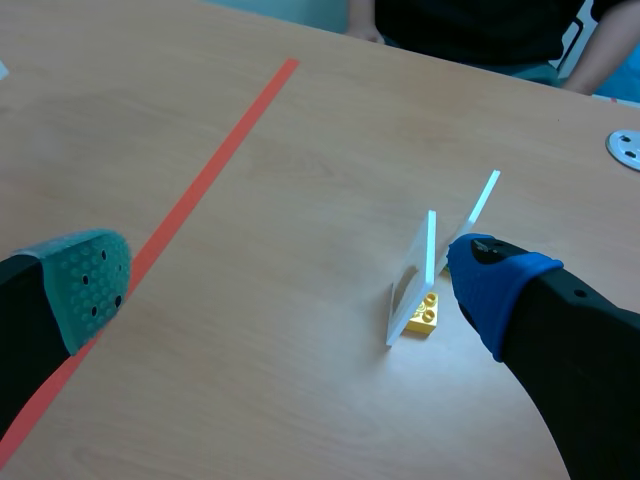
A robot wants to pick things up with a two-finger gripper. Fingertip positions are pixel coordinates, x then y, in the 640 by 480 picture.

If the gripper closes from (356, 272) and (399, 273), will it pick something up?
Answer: No

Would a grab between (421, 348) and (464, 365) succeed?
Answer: No

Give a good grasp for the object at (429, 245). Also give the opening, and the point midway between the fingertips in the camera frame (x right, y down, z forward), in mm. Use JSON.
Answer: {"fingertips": [[399, 266], [437, 275]], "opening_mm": 30, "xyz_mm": [71, 25, 303]}

